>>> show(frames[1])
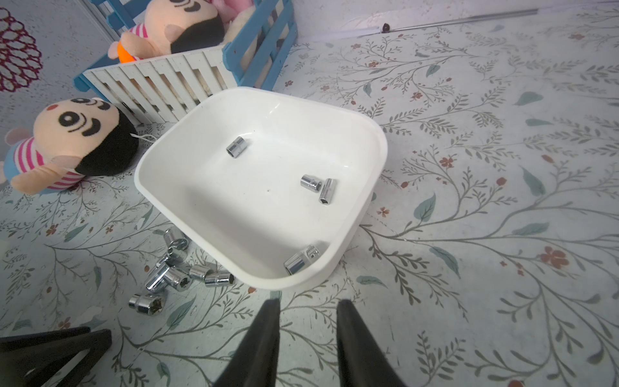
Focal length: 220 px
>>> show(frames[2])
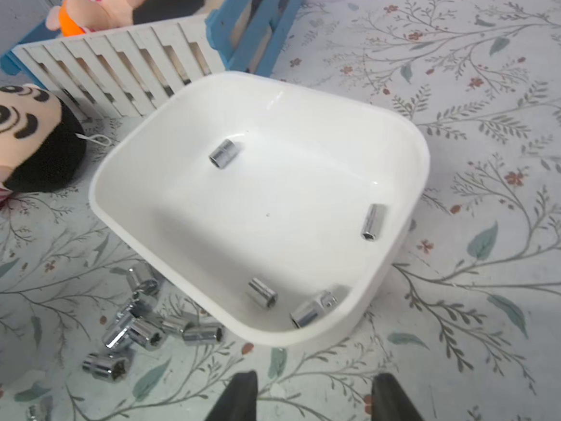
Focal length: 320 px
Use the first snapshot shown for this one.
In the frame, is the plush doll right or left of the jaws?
left
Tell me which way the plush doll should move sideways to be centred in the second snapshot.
right
